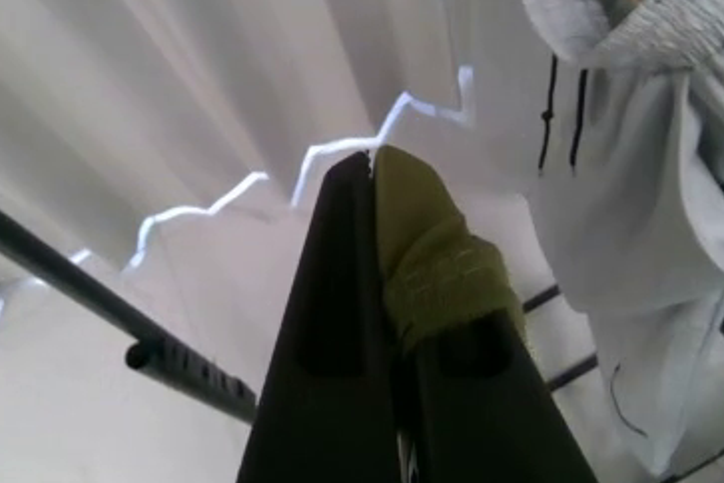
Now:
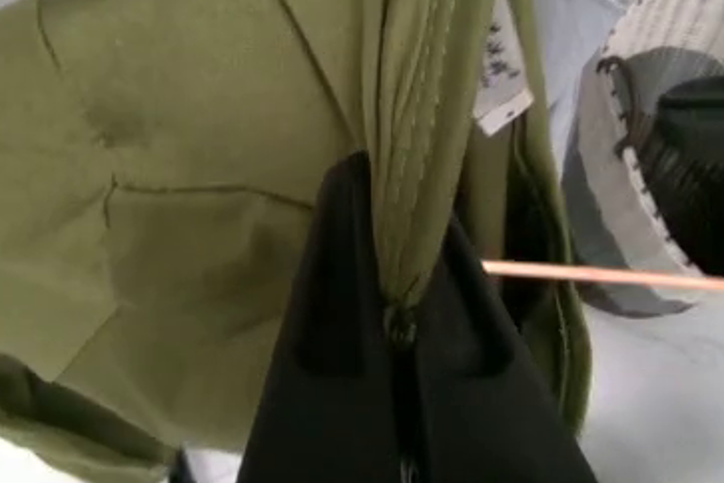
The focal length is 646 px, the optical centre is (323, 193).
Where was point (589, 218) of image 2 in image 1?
out of view
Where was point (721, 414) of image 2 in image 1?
out of view
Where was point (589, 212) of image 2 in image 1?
out of view
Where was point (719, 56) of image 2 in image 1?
out of view
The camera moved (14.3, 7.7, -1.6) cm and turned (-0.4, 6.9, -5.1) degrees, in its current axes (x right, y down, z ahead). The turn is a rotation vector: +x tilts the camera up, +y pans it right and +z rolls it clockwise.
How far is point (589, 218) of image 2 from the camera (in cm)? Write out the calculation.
In image 1: out of view, so can't triangulate
Estimated depth ≈ 92.9 cm
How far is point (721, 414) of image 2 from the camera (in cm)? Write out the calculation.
In image 1: out of view, so can't triangulate
Estimated depth ≈ 109.6 cm
